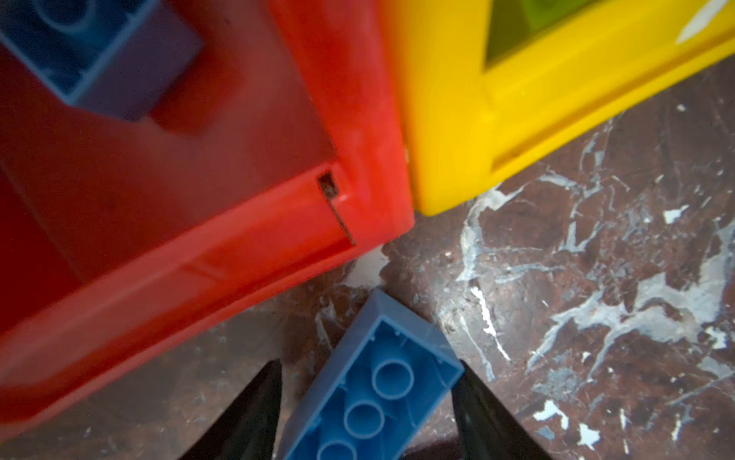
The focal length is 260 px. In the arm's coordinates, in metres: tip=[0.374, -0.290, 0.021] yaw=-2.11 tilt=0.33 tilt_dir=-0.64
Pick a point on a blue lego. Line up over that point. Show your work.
Blue lego: at (391, 369)
Spot straight below the gripper: (364, 378)
Offset right in the picture ≈ 0.009 m
Offset up in the picture ≈ 0.009 m
Picture right, in the arm's axes = (cos(yaw), sin(yaw)) = (cos(-2.11), sin(-2.11)) = (-0.513, -0.858)
Picture up, in the arm's axes = (-sin(yaw), cos(yaw)) = (0.858, -0.513)
Move = offset right × picture right + offset up × picture up = 0.009 × (-0.513, -0.858) + 0.009 × (0.858, -0.513) = (0.003, -0.012) m
Target = tip + move = (0.374, -0.290) + (0.003, -0.012) = (0.377, -0.302) m
Distance to move = √(0.003² + (-0.012)²) = 0.012 m
Lined up before moving (within 0.02 m)? 0.012 < 0.02, so yes
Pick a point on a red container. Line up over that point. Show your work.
Red container: at (159, 227)
Spot straight below the gripper: (364, 378)
Offset right in the picture ≈ -0.069 m
Offset up in the picture ≈ 0.052 m
Picture right, in the arm's axes = (cos(yaw), sin(yaw)) = (cos(-2.11), sin(-2.11)) = (-0.513, -0.858)
Picture up, in the arm's axes = (-sin(yaw), cos(yaw)) = (0.858, -0.513)
Move = offset right × picture right + offset up × picture up = -0.069 × (-0.513, -0.858) + 0.052 × (0.858, -0.513) = (0.080, 0.033) m
Target = tip + move = (0.374, -0.290) + (0.080, 0.033) = (0.454, -0.257) m
Distance to move = √(0.080² + 0.033²) = 0.087 m
Lined up before moving (within 0.02 m)? 0.087 ≥ 0.02, so no
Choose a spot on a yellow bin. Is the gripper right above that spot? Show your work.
Yellow bin: at (519, 101)
Spot straight below the gripper: (364, 378)
Offset right in the picture ≈ 0.028 m
Offset up in the picture ≈ 0.078 m
Picture right, in the arm's axes = (cos(yaw), sin(yaw)) = (cos(-2.11), sin(-2.11)) = (-0.513, -0.858)
Picture up, in the arm's axes = (-sin(yaw), cos(yaw)) = (0.858, -0.513)
Move = offset right × picture right + offset up × picture up = 0.028 × (-0.513, -0.858) + 0.078 × (0.858, -0.513) = (0.053, -0.064) m
Target = tip + move = (0.374, -0.290) + (0.053, -0.064) = (0.427, -0.354) m
Distance to move = √(0.053² + (-0.064)²) = 0.083 m
Lined up (within 0.02 m)? 0.083 ≥ 0.02, so no
